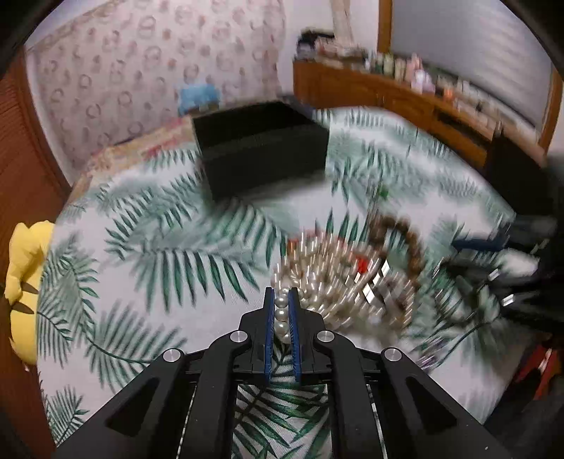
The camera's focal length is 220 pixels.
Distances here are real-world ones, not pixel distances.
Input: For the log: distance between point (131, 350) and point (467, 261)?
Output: Around 11.0 inches, point to point.
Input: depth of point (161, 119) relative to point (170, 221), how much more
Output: Something like 52.2 inches.
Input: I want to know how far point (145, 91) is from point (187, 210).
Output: I get 76.6 inches.
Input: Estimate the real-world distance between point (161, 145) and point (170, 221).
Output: My estimate is 40.1 inches.
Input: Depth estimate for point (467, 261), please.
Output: Looks like 5.2 inches.
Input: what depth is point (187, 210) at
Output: The camera is 8.0 inches from point (187, 210).
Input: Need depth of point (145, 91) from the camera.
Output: Its depth is about 49.1 inches.
